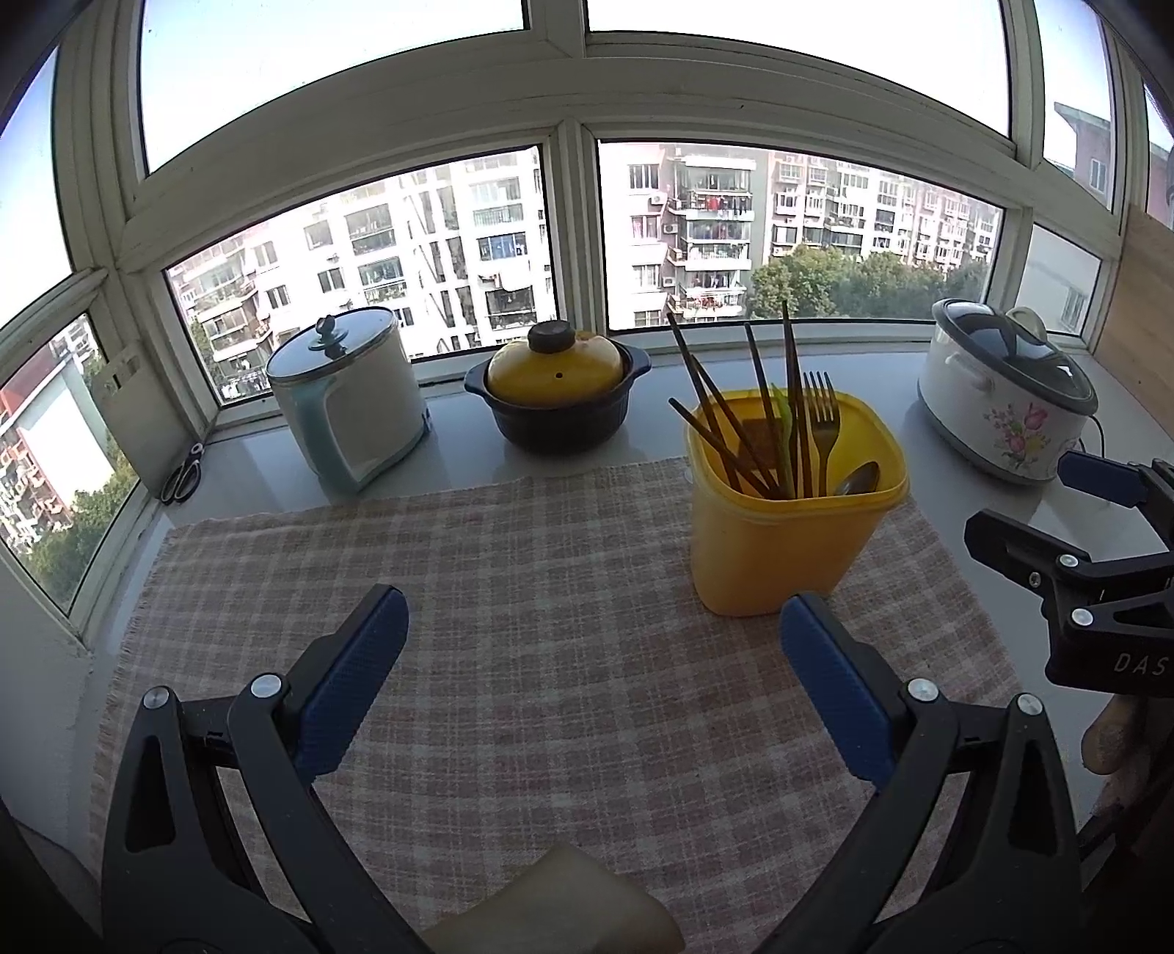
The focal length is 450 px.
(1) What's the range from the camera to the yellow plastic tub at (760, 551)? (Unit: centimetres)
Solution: Estimated at 25.4 cm.
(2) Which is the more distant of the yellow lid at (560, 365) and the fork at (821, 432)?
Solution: I'd go with the yellow lid.
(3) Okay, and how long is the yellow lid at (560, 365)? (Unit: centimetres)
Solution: Estimated 14.0 cm.
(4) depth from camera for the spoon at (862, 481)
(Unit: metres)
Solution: Approximately 0.279 m.
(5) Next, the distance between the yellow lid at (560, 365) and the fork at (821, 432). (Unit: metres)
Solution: The distance is about 0.253 m.
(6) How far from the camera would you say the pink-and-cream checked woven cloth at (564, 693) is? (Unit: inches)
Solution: About 11.4 in.
